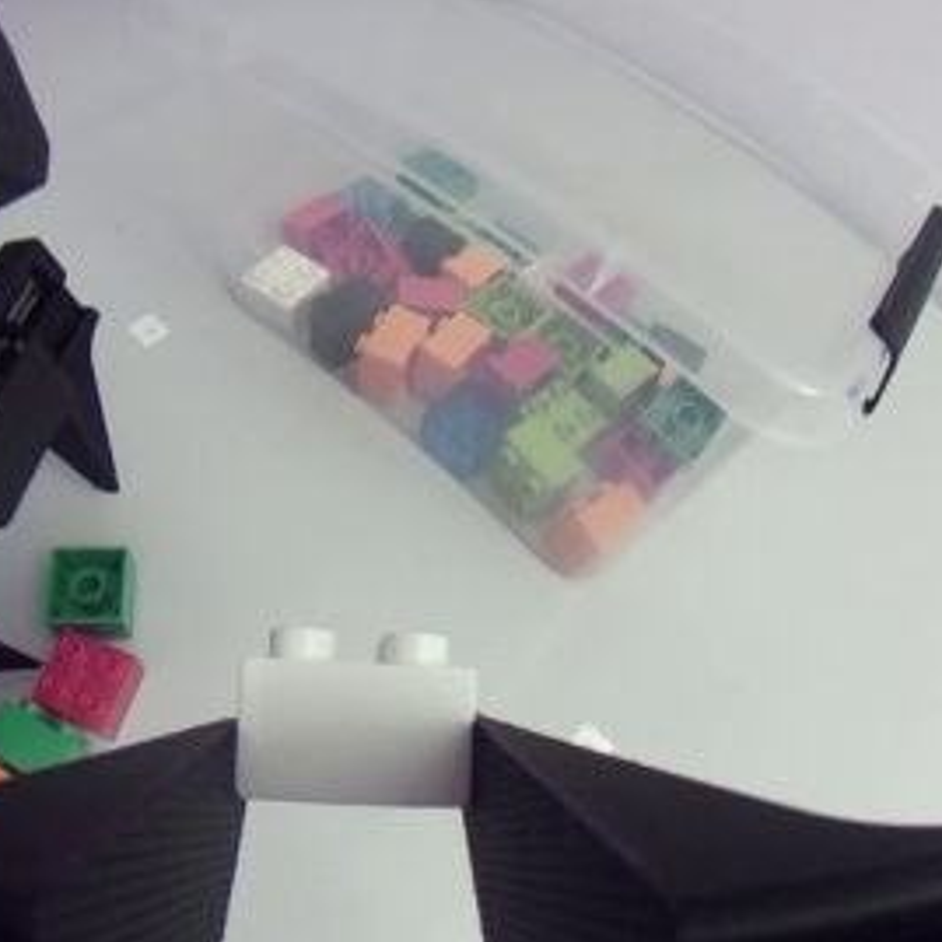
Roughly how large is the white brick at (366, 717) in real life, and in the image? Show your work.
Actual size ≈ 3.0 cm
Edge pixels: (239, 713), (474, 722)
Size in pixels = √((474 − 239)² + (722 − 713)²) = 235 px
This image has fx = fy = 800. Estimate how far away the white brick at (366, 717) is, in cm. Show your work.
Depth = focal length × actual size / size in pixels = 800 × 3.0 / 235 = 10.2 cm
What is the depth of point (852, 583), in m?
0.347
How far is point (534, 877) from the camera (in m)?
0.071
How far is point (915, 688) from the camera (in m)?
0.323
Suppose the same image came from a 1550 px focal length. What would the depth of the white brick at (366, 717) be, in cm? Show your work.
Depth = focal length × actual size / size in pixels = 1550 × 3.0 / 235 = 19.8 cm
